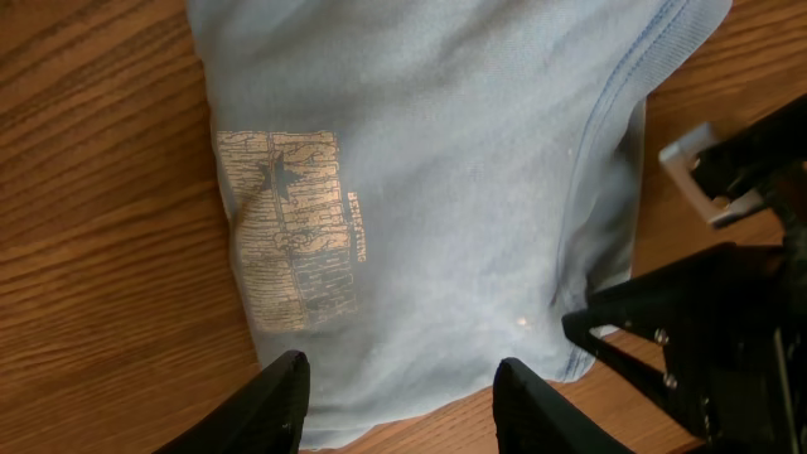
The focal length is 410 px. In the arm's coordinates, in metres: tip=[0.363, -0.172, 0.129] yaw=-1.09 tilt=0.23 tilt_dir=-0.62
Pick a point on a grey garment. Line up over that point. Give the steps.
Grey garment: at (433, 220)
Going straight down, the gripper lands at: (361, 232)
Offset right in the picture ≈ 0.035 m
Offset up in the picture ≈ 0.001 m
Picture right, in the arm's axes = (cos(yaw), sin(yaw)) = (cos(-1.09), sin(-1.09)) = (0.462, -0.887)
Picture up, in the arm's axes = (-sin(yaw), cos(yaw)) = (0.887, 0.462)
Move = offset right × picture right + offset up × picture up = 0.035 × (0.462, -0.887) + 0.001 × (0.887, 0.462) = (0.017, -0.031) m
New position = tip + move = (0.363, -0.172) + (0.017, -0.031) = (0.380, -0.203) m
Length of the move = √(0.017² + (-0.031)²) = 0.035 m
Lined up to begin with (within 0.02 m)? 0.035 ≥ 0.02, so no
